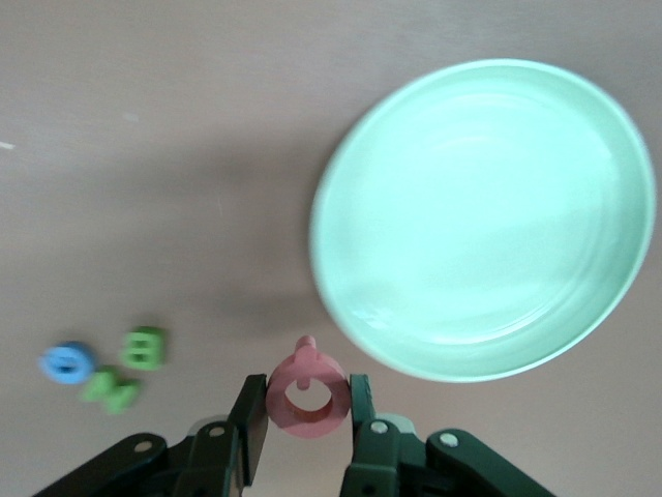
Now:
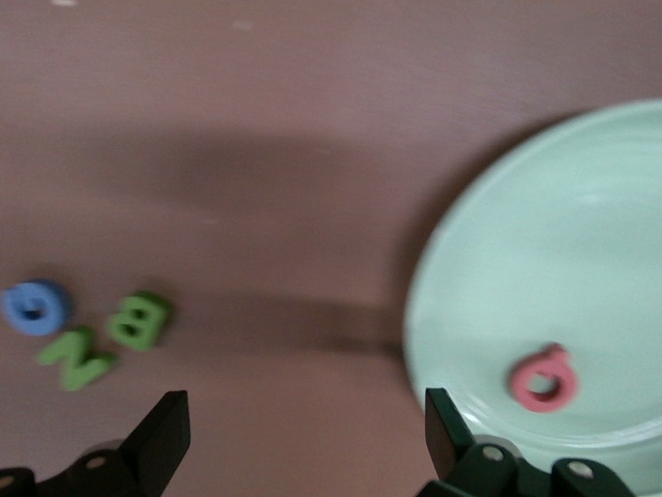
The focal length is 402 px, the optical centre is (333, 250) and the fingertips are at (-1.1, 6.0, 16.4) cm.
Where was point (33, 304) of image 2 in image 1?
[63, 361]
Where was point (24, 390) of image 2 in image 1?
[83, 425]
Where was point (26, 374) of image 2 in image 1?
[78, 413]
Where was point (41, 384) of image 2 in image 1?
[93, 417]
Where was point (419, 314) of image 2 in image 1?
[332, 281]
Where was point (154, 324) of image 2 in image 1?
[155, 348]
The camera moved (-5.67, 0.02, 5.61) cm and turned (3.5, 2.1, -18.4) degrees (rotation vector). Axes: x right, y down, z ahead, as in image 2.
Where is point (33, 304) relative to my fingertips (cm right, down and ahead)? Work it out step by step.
Same point in image 1: (63, 361)
Lens distortion: small
Corrected for the turn = (63, 361) rotated by (-3.5, -2.1, 18.4) degrees = (11, 293)
Parallax in x = 11 - 33 = -22 px
Pixels from centre = 11 - 333 = -322 px
Depth = (focal length * move right - pixels from centre * move ahead) / parallax = (402 * (-5.67) - (-322) * 5.61) / (-22) = (-2279.34 - (-1806.42)) / (-22) = -472.92 / (-22) = 21.5 cm
Right of the camera ~ -16.3 cm
Down from the camera ~ 2.9 cm
Offset = (right, down, depth) - fingertips = (-16.3, 2.9, 21.5) - (-1.1, 6.0, 16.4) = (-15.2, -3.1, 5.1) cm
Would closing now pinch that exact spot? no
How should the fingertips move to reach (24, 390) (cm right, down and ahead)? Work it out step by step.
Same point in image 1: (83, 425)
Lens distortion: small
Corrected for the turn = (83, 425) rotated by (-3.5, -2.1, 18.4) degrees = (7, 364)
Parallax in y = 364 - 390 = -26 px
Pixels from centre = 364 - 250 = 114 px
Depth = (focal length * move down - pixels from centre * move ahead) / parallax = (402 * 0.02 - 114 * 5.61) / (-26) = (8.04 - 639.54) / (-26) = -631.5 / (-26) = 24.3 cm
Right of the camera ~ -19.0 cm
Down from the camera ~ 8.6 cm
Offset = (right, down, depth) - fingertips = (-19.0, 8.6, 24.3) - (-1.1, 6.0, 16.4) = (-17.9, 2.6, 7.9) cm
Would closing now pinch that exact spot? no
